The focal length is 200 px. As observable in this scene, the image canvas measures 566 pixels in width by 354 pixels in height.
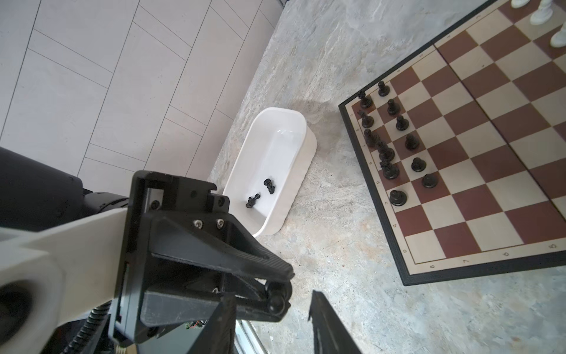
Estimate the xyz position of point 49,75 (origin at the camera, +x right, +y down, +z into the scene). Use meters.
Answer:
(-0.484, -0.238, 0.432)

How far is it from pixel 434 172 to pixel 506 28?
0.17 m

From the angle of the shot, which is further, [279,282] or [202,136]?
[202,136]

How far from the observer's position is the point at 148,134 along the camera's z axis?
0.58 metres

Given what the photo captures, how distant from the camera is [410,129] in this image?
0.28 m

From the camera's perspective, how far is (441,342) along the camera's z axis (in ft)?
0.74

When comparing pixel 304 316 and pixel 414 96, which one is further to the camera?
pixel 304 316

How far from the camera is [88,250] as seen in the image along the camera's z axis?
10.2 cm

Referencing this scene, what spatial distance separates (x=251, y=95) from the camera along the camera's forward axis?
605 mm

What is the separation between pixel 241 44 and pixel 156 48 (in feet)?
0.80

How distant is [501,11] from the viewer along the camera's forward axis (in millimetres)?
245

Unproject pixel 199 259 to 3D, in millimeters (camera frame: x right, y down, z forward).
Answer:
(-39, 34, 107)

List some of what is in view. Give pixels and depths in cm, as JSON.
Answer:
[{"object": "board stand black men", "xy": [412, 142], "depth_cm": 26.9}, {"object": "white tub", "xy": [276, 147], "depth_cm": 47.6}]

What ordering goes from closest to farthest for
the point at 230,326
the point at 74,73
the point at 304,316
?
1. the point at 230,326
2. the point at 304,316
3. the point at 74,73

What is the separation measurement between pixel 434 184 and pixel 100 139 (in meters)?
0.72

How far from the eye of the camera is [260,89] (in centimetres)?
58.0

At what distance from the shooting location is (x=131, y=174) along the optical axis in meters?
0.59

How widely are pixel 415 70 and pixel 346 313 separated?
1.157ft
